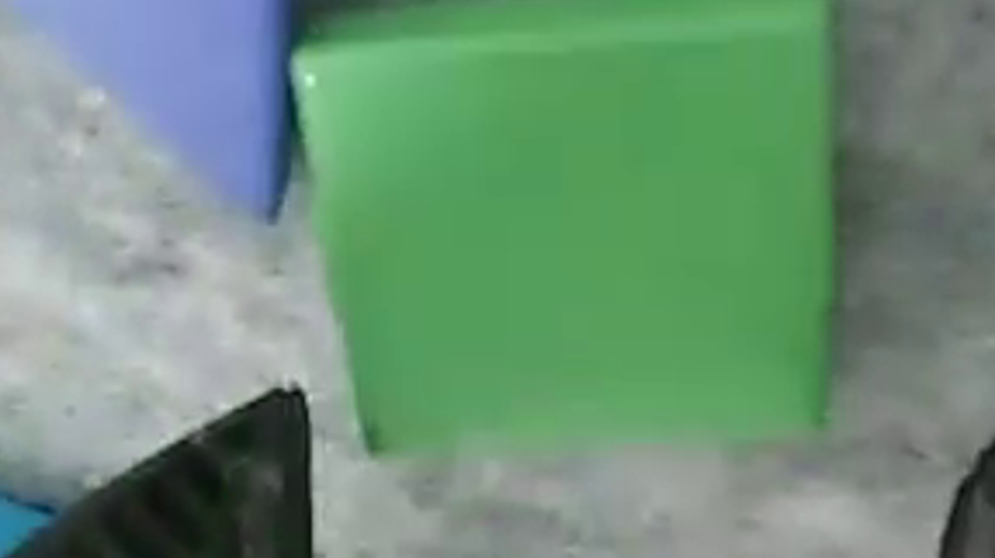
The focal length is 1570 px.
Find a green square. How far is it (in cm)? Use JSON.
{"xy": [570, 206], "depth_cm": 10.5}
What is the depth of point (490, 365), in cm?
11.3
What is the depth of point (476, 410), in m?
0.115
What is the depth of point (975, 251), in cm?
11.4
